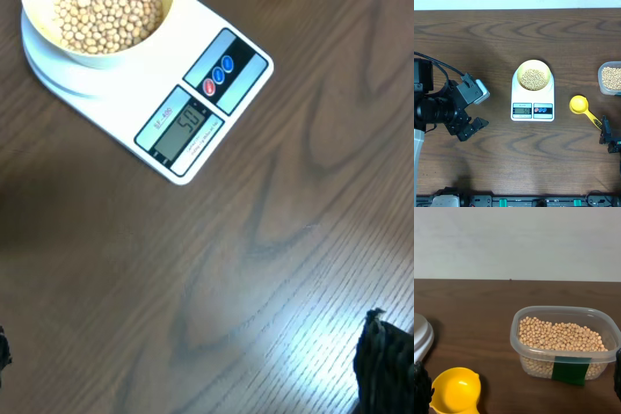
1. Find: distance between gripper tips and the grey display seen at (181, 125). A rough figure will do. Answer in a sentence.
Distance is 11 inches.
